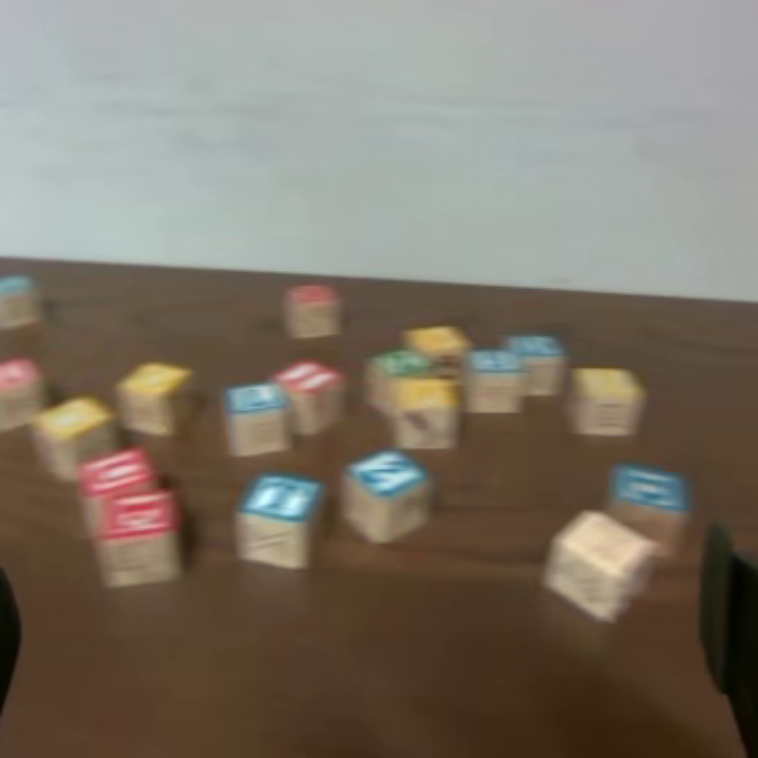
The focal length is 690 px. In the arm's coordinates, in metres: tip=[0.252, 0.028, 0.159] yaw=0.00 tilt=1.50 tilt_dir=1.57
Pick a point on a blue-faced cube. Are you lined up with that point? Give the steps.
Blue-faced cube: pixel (647, 497)
Going straight down, the gripper lands: below the picture
Error right in the picture ≈ 0.139 m
Error up in the picture ≈ 0.191 m
Picture right, in the arm's axes = (cos(yaw), sin(yaw)) = (cos(0.00), sin(0.00)) = (1.000, 0.000)
Picture up, in the arm's axes = (-sin(yaw), cos(yaw)) = (0.000, 1.000)
Move = error right * picture right + error up * picture up = 0.139 * (1.000, 0.000) + 0.191 * (0.000, 1.000) = (0.139, 0.191) m
New position = tip + move = (0.252, 0.028) + (0.139, 0.191) = (0.391, 0.219) m
Length of the move = sqrt(0.139^2 + 0.191^2) = 0.236 m
Lined up (within 0.02 m)? 0.236 >= 0.02, so no
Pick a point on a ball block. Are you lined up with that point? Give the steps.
Ball block: pixel (601, 556)
Going straight down, the gripper lands: below the picture
Error right in the picture ≈ 0.105 m
Error up in the picture ≈ 0.154 m
Picture right, in the arm's axes = (cos(yaw), sin(yaw)) = (cos(0.00), sin(0.00)) = (1.000, 0.000)
Picture up, in the arm's axes = (-sin(yaw), cos(yaw)) = (0.000, 1.000)
Move = error right * picture right + error up * picture up = 0.105 * (1.000, 0.000) + 0.154 * (0.000, 1.000) = (0.105, 0.154) m
New position = tip + move = (0.252, 0.028) + (0.105, 0.154) = (0.357, 0.182) m
Length of the move = sqrt(0.105^2 + 0.154^2) = 0.186 m
Lined up (within 0.02 m)? 0.186 >= 0.02, so no
